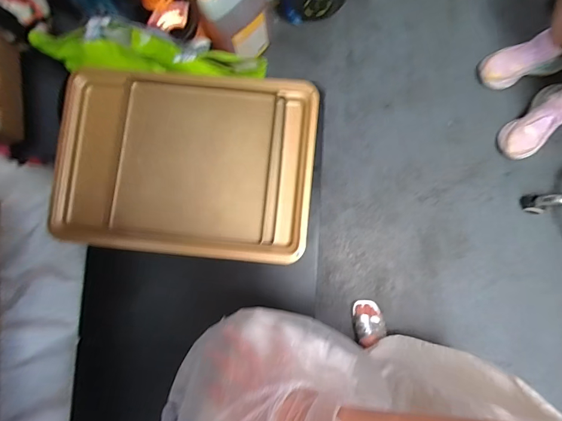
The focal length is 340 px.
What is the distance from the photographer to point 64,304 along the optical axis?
70.2cm

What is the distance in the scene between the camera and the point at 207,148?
2.040 feet

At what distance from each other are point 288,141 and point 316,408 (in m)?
0.456

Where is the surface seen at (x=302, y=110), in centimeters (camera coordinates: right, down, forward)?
(4.1, -18.5, 63.8)

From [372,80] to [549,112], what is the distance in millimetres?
519

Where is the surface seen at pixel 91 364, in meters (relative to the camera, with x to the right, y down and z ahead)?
(-0.366, 0.297, 0.662)

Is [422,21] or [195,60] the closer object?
[195,60]

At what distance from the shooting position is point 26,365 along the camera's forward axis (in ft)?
2.048

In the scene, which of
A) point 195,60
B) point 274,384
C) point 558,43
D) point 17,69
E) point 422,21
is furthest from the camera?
point 422,21

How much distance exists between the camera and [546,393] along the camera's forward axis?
1.053 metres

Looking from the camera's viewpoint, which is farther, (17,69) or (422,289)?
(422,289)

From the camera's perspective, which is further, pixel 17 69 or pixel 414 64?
pixel 414 64

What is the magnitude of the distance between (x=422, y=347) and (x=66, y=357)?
828 millimetres

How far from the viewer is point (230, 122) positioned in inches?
24.84

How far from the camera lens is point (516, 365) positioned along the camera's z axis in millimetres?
1048

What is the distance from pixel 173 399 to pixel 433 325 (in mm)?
876

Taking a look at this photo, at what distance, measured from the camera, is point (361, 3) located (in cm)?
115.7

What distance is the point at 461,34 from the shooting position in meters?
1.166

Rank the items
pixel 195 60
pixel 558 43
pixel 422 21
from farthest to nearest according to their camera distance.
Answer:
pixel 422 21
pixel 558 43
pixel 195 60

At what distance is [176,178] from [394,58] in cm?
89.8

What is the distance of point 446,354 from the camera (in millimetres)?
824

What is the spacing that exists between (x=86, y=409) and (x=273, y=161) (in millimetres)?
594

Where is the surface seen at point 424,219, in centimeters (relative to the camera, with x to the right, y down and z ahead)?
(45.1, 2.7, 107.5)
